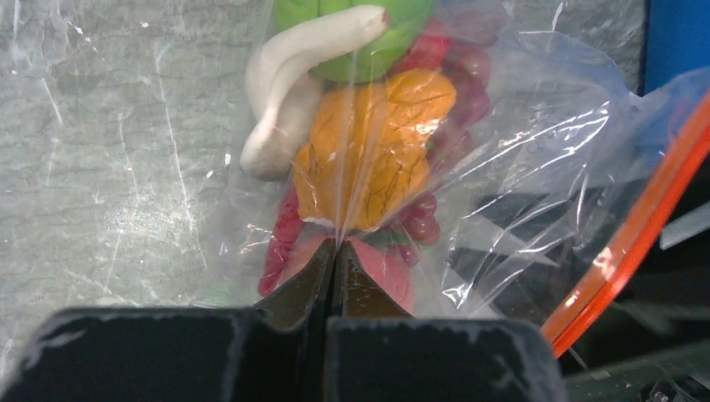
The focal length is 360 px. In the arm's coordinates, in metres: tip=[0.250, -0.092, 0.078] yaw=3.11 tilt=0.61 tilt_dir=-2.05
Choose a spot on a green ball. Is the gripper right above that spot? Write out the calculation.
Green ball: pixel (383, 48)
Where the gripper would land: (330, 230)
Gap right in the picture ≈ 0.026 m
Gap up in the picture ≈ 0.077 m
Picture right, in the arm's axes = (cos(yaw), sin(yaw)) = (cos(3.11), sin(3.11)) = (-1.000, 0.032)
Picture up, in the arm's axes = (-sin(yaw), cos(yaw)) = (-0.032, -1.000)
Move = gap right × picture right + gap up × picture up = 0.026 × (-1.000, 0.032) + 0.077 × (-0.032, -1.000) = (-0.028, -0.076) m
New position = tip + move = (0.250, -0.092) + (-0.028, -0.076) = (0.222, -0.168) m
Distance to move = √((-0.028)² + (-0.076)²) = 0.081 m
Lined up (within 0.02 m)? 0.081 ≥ 0.02, so no
